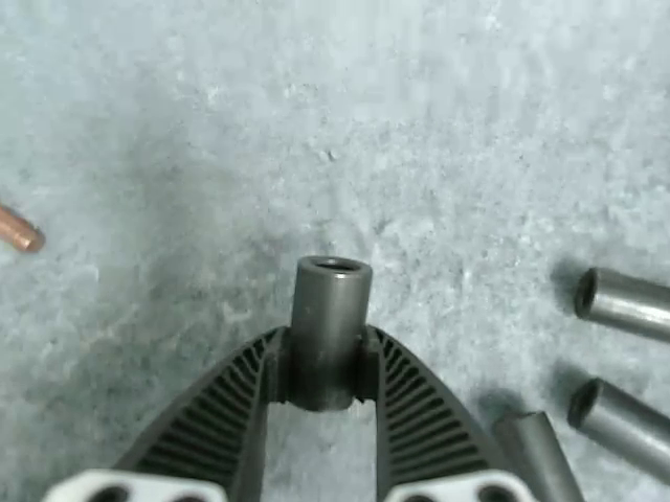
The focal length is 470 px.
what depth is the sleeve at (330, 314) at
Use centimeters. 10.6 cm.
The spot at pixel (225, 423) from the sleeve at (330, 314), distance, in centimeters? 3.2 cm.
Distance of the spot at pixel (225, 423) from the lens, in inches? 3.5 in.
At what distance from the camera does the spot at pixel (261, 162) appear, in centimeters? 18.9 cm.
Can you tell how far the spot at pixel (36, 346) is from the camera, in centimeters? 16.9 cm.
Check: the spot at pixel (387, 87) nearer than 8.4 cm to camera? No.
